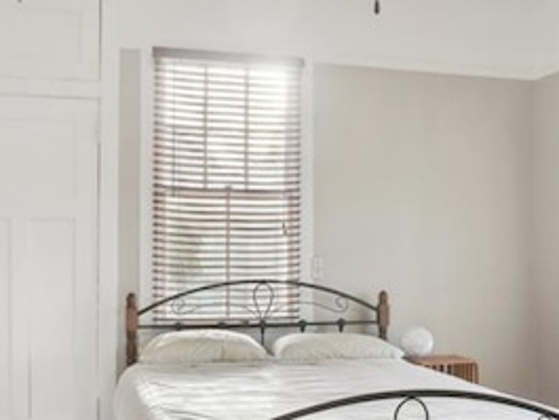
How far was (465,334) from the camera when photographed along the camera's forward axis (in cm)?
492

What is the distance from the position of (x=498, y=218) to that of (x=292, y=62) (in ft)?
5.92

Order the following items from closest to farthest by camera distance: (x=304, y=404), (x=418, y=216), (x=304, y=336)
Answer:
(x=304, y=404)
(x=304, y=336)
(x=418, y=216)

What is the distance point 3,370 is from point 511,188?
11.7 feet

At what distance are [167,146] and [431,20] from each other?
1993mm

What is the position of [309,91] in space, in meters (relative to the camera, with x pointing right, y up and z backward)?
(0.19, 0.75, -4.74)

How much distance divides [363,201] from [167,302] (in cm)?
145

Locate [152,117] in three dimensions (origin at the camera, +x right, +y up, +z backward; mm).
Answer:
(-772, 556, -4479)

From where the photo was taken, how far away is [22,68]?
4324mm

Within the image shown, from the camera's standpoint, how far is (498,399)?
2511 millimetres

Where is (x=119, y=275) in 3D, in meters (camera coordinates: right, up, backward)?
(-0.97, -0.40, -4.34)

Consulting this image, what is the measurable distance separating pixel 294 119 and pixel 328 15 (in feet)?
2.33

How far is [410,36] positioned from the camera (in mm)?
4951

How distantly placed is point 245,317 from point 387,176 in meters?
1.34

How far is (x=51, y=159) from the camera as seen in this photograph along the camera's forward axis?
4318mm

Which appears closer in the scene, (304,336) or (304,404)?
(304,404)

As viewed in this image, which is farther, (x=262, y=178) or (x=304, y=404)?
(x=262, y=178)

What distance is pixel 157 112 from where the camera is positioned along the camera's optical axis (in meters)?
4.50

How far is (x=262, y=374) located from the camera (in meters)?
3.60

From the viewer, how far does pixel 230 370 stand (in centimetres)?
373

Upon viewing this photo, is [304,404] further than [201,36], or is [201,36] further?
[201,36]

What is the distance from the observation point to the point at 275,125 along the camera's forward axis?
4.68m

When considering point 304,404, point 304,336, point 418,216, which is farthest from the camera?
point 418,216
